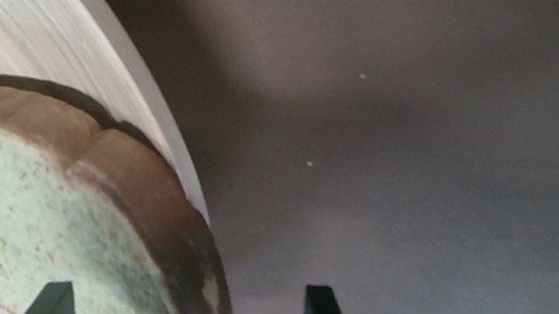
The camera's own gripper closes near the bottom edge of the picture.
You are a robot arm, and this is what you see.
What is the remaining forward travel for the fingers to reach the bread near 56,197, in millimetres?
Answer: The forward distance from the fingertips along the approach axis to the bread near 56,197 is 6 millimetres.
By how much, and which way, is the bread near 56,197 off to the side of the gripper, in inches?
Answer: The TCP must translate sideways to align with the bread near 56,197, by 1.6 inches to the left.
